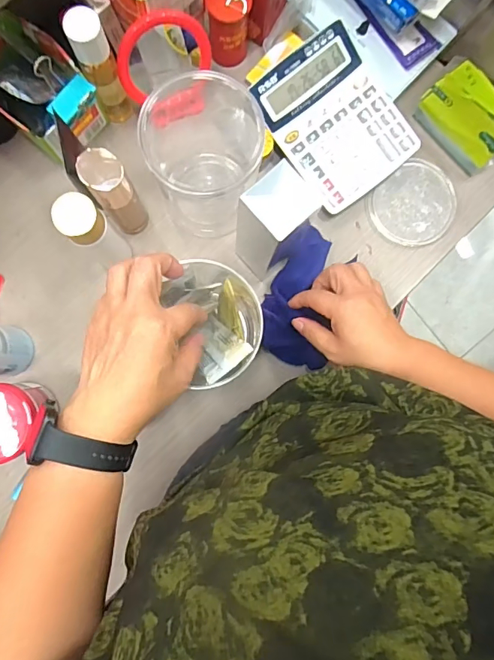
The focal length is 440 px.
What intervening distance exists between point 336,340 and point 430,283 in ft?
3.58

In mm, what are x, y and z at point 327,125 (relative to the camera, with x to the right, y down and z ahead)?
(96, -242, 527)

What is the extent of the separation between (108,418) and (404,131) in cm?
46.6

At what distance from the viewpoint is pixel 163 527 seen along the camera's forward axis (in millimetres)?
255

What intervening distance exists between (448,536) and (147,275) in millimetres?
252

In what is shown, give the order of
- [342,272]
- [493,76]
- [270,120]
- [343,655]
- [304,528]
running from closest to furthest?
[343,655]
[304,528]
[342,272]
[270,120]
[493,76]

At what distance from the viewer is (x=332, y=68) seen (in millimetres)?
522

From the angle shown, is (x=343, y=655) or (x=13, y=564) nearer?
(x=343, y=655)

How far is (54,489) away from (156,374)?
100mm

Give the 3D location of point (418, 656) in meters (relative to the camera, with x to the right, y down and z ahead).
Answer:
(0.062, 0.118, 0.160)

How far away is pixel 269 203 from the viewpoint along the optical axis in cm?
35.9

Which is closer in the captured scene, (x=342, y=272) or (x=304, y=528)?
(x=304, y=528)

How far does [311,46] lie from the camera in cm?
51.1

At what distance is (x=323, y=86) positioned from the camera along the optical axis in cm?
52.5

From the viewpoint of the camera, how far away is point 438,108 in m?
0.53

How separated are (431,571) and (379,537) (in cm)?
2.3

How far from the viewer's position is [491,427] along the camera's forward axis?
0.26 meters

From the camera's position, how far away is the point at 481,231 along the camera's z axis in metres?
1.38

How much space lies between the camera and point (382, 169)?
0.53 m

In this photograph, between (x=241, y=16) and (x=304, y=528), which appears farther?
(x=241, y=16)

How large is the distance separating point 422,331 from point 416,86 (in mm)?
968

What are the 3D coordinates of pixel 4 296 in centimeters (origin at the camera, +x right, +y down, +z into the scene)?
(-28.6, -3.9, 52.3)

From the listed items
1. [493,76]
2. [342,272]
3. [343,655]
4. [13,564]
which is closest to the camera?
[343,655]
